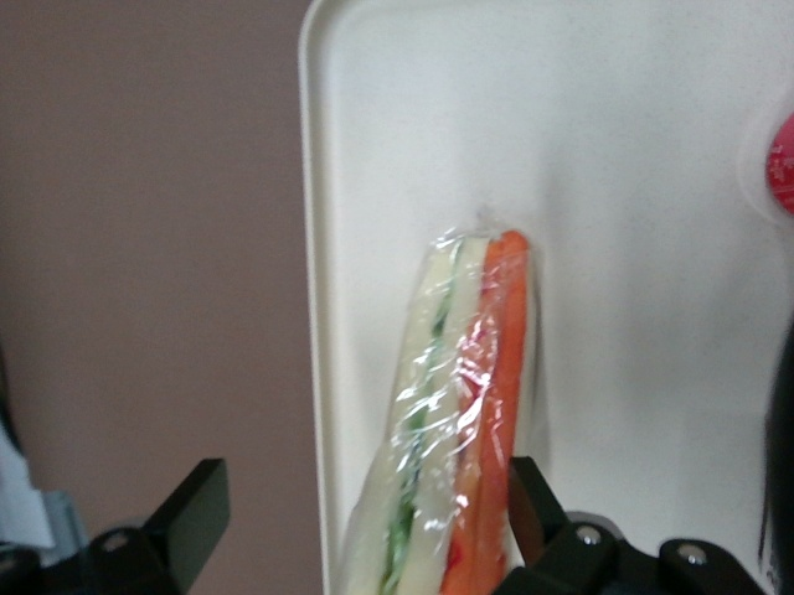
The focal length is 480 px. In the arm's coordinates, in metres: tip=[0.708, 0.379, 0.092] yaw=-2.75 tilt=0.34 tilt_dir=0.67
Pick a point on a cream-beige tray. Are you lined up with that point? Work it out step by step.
Cream-beige tray: pixel (620, 187)
Going straight down, the gripper lands at: (390, 436)
Offset right in the image ≈ 0.075 m
Offset up in the image ≈ 0.086 m
Image right, in the arm's axes = (cos(yaw), sin(yaw)) = (cos(-2.75), sin(-2.75)) = (-0.924, -0.382)
Image up, in the arm's axes = (-sin(yaw), cos(yaw)) = (0.382, -0.924)
Move = offset right × image right + offset up × image up = 0.075 × (-0.924, -0.382) + 0.086 × (0.382, -0.924) = (-0.036, -0.108) m
Target = tip + move = (0.708, 0.379) + (-0.036, -0.108) = (0.672, 0.271) m
Length of the move = √((-0.036)² + (-0.108)²) = 0.114 m
Lined up (within 0.02 m)? 0.114 ≥ 0.02, so no
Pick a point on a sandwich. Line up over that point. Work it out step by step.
Sandwich: pixel (453, 410)
Going straight down, the gripper lands at: (390, 436)
Offset right in the image ≈ 0.021 m
Offset up in the image ≈ 0.011 m
Image right, in the arm's axes = (cos(yaw), sin(yaw)) = (cos(-2.75), sin(-2.75)) = (-0.924, -0.382)
Image up, in the arm's axes = (-sin(yaw), cos(yaw)) = (0.382, -0.924)
Move = offset right × image right + offset up × image up = 0.021 × (-0.924, -0.382) + 0.011 × (0.382, -0.924) = (-0.015, -0.018) m
Target = tip + move = (0.708, 0.379) + (-0.015, -0.018) = (0.693, 0.361) m
Length of the move = √((-0.015)² + (-0.018)²) = 0.023 m
Lined up to begin with (within 0.02 m)? 0.023 ≥ 0.02, so no
